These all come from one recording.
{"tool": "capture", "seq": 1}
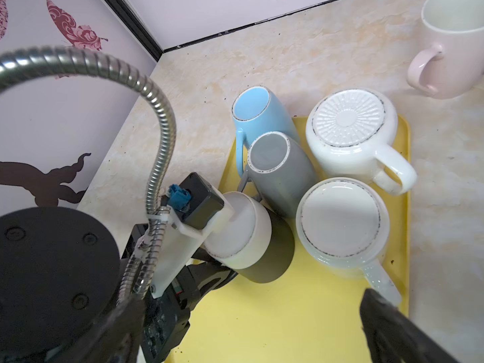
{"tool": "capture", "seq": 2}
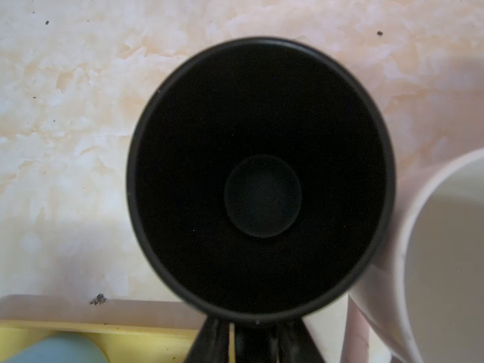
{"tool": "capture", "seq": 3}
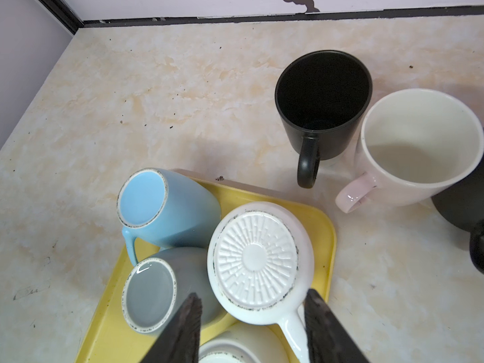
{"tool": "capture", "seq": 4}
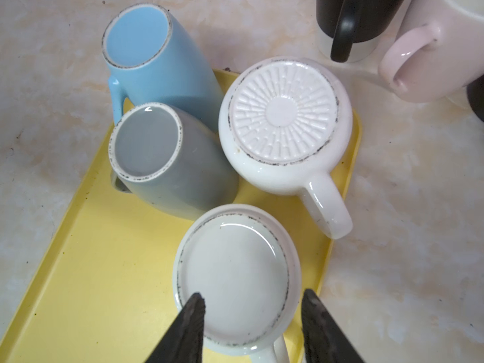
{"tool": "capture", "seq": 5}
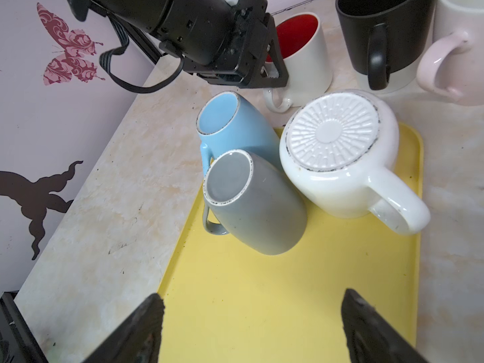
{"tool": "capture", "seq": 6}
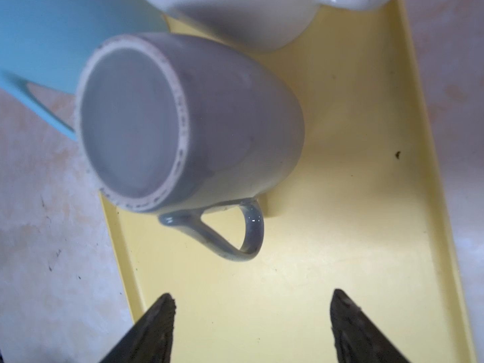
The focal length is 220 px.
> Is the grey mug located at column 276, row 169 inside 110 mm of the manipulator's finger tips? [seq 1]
no
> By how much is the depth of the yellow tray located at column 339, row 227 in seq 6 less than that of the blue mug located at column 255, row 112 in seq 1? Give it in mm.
144 mm
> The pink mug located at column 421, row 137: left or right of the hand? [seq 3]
right
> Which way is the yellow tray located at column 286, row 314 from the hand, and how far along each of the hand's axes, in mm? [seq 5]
36 mm right, 123 mm down and 75 mm forward
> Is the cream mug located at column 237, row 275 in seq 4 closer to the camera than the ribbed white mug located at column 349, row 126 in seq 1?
yes
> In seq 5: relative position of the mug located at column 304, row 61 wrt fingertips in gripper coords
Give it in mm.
68 mm right, 81 mm up and 240 mm forward
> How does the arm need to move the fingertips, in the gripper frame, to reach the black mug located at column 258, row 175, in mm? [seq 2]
8 mm right, 14 mm up and 85 mm forward
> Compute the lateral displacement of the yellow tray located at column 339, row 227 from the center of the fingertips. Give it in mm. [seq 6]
60 mm right
